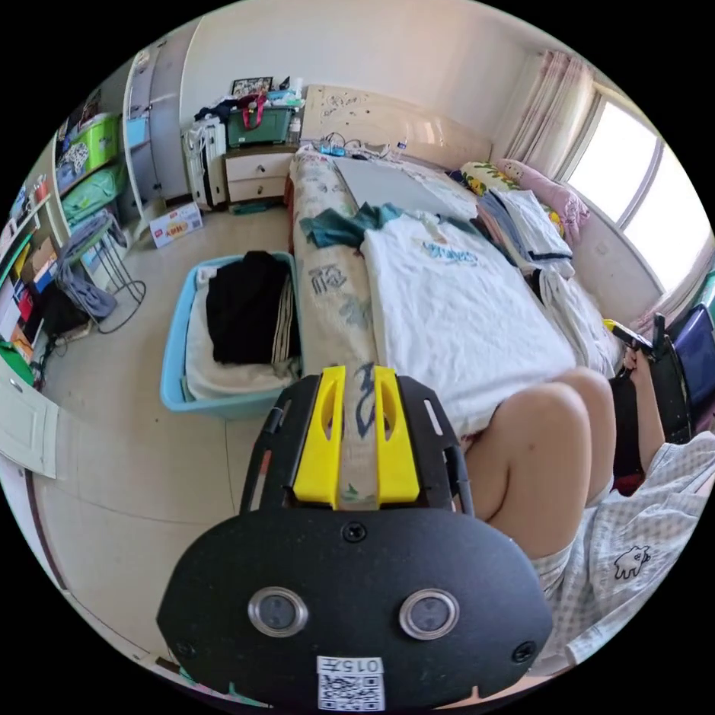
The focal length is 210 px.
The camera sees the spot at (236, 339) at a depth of 459 millimeters.
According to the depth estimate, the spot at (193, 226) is 1038 millimeters from the camera.
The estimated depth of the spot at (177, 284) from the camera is 845 millimeters.
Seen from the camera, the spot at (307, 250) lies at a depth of 405 millimeters.
